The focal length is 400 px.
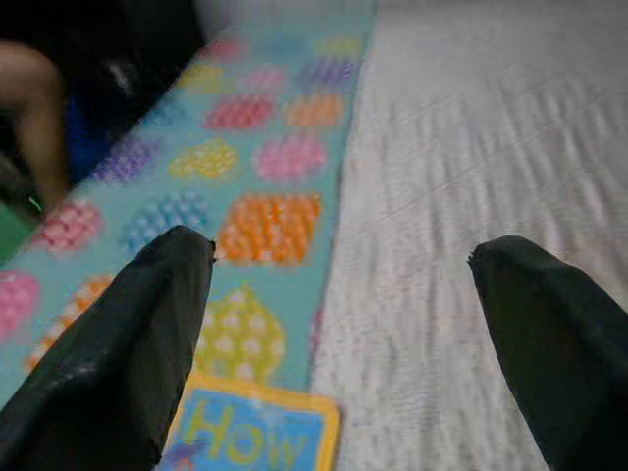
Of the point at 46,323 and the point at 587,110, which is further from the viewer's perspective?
the point at 587,110

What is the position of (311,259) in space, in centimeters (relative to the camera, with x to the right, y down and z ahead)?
(-0.5, 3.3, 48.6)

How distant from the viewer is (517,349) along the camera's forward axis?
84mm

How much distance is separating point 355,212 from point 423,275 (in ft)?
0.445

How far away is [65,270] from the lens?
525mm

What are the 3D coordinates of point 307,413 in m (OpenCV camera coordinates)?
(-0.007, 0.158, 0.350)

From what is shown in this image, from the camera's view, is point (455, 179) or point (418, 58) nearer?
point (455, 179)

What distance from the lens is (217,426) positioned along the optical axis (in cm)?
34.8

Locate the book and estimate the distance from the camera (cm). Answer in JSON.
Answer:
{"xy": [249, 438], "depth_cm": 33.8}

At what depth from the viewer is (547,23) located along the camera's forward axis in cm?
93.5

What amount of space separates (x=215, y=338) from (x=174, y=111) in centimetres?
57.1

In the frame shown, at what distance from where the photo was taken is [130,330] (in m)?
0.061

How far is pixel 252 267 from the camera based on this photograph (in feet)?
1.598

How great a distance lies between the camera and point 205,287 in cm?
9.8

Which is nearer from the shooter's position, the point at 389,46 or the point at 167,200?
the point at 167,200

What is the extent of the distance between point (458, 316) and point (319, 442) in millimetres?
182

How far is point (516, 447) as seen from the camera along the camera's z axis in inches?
12.47

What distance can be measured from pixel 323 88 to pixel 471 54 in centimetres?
33.2
